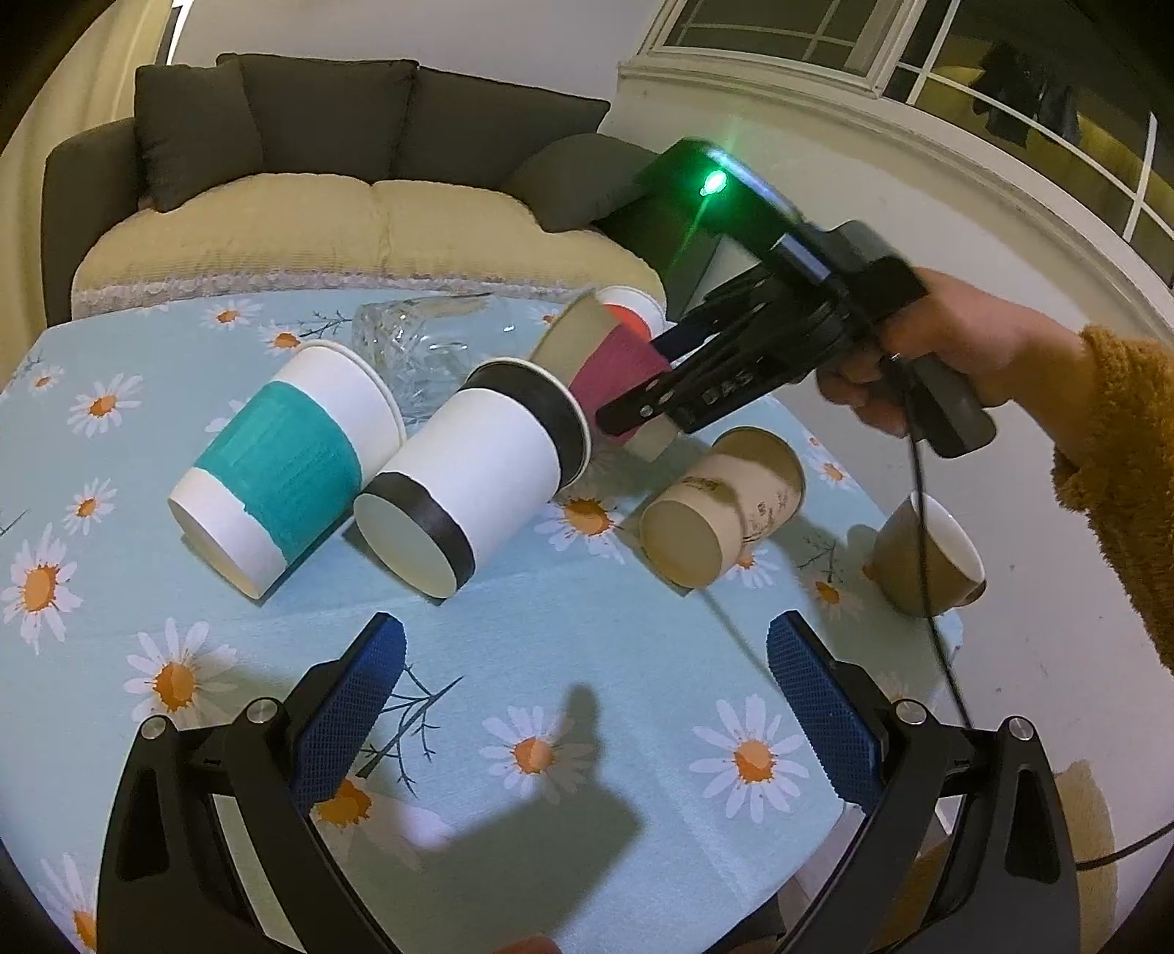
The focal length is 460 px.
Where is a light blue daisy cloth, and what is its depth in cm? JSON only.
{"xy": [587, 734], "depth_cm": 16.2}
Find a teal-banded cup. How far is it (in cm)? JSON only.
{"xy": [287, 470], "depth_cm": 13.3}
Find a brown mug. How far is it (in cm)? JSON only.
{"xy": [902, 563], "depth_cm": 28.4}
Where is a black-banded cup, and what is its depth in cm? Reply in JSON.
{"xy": [469, 492], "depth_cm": 16.0}
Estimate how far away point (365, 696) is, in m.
0.09
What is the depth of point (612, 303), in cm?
33.9
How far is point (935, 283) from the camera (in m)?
0.14
